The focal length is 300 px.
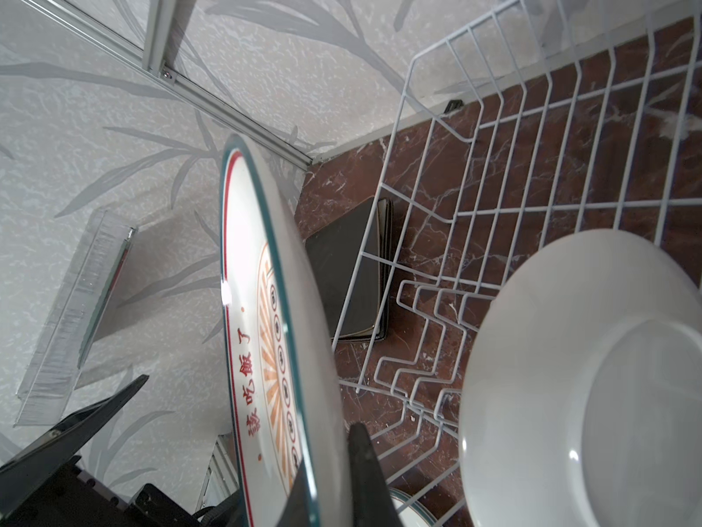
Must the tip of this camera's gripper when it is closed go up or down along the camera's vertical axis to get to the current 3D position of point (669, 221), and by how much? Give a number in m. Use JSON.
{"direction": "up", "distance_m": 0.083}

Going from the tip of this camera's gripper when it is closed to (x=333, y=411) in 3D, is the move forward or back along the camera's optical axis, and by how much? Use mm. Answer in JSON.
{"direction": "back", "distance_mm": 32}

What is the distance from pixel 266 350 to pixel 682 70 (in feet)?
1.338

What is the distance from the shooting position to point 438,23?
0.395 m

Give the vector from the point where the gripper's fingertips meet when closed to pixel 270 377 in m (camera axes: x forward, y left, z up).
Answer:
(0.073, 0.040, -0.010)

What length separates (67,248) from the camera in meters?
0.550

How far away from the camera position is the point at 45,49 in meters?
0.516

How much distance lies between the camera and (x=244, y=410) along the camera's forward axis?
0.200 m

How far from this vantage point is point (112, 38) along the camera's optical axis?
1.825 ft

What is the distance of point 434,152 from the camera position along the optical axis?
1.536 feet

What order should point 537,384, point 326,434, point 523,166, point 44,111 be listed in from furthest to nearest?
point 44,111 > point 523,166 > point 537,384 > point 326,434

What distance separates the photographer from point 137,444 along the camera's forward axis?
0.639 metres

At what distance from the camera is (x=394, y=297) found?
0.446 meters

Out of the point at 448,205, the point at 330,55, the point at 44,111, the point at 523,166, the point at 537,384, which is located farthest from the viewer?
the point at 44,111

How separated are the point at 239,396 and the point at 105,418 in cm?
7.6

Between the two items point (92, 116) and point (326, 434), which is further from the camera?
point (92, 116)

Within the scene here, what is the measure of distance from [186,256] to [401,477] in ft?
2.014

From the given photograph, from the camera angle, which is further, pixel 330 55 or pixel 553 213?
pixel 330 55

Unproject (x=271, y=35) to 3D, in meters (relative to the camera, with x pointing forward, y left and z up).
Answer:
(0.478, 0.130, 0.347)

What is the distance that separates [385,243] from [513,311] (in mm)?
302

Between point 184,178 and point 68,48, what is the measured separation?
28.2cm

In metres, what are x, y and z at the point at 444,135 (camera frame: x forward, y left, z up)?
(0.463, -0.141, 0.183)

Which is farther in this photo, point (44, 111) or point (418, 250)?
point (44, 111)

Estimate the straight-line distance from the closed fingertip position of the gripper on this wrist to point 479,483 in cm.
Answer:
9.7

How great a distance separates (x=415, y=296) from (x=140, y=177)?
62.2cm

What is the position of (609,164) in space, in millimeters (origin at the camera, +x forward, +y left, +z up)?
(295, -244, 88)

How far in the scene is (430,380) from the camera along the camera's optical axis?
1.187 feet
